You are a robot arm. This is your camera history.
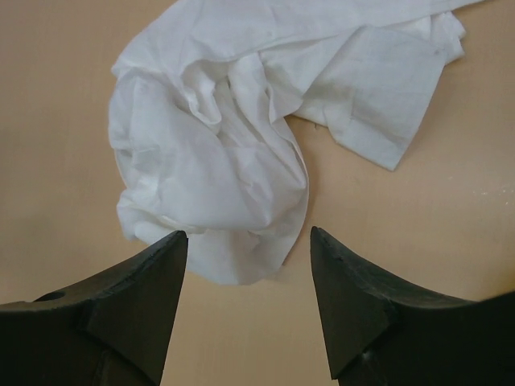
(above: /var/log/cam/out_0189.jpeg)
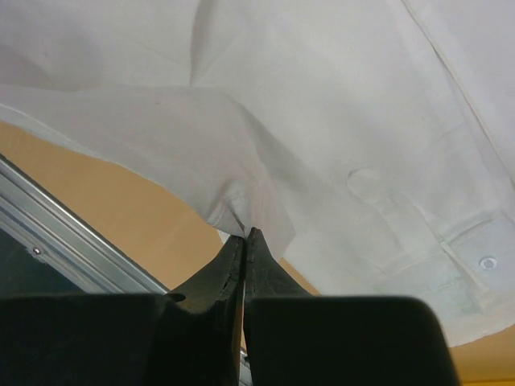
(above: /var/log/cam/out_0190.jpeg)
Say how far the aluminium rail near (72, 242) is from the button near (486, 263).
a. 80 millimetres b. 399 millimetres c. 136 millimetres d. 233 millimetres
b. 399 millimetres
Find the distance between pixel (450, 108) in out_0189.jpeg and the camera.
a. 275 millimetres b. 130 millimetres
a. 275 millimetres
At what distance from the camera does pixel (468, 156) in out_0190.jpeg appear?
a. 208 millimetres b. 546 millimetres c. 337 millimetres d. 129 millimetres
a. 208 millimetres
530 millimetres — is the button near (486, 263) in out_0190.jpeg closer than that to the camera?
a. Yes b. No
a. Yes
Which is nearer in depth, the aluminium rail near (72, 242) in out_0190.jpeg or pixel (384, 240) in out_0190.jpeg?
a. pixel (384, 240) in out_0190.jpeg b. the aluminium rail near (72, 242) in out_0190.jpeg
a. pixel (384, 240) in out_0190.jpeg
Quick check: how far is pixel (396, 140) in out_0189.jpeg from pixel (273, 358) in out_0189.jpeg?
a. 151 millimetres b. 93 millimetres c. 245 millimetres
c. 245 millimetres
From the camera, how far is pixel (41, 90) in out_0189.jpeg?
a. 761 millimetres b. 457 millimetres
b. 457 millimetres
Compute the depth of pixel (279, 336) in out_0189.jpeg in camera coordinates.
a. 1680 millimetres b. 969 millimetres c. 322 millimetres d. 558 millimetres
c. 322 millimetres
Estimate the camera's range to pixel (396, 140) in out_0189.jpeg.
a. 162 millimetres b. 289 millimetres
b. 289 millimetres
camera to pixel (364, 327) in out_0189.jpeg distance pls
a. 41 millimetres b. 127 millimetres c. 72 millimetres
c. 72 millimetres
